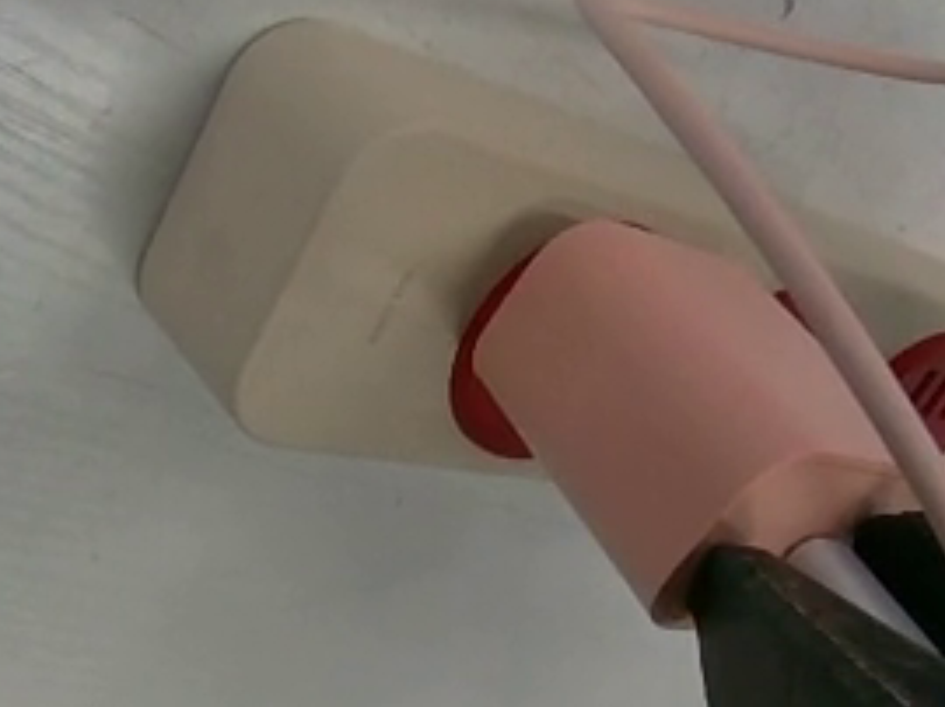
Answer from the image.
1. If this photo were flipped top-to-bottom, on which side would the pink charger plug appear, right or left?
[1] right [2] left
[1] right
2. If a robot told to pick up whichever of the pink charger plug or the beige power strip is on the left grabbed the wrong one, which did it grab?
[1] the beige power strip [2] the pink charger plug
[2] the pink charger plug
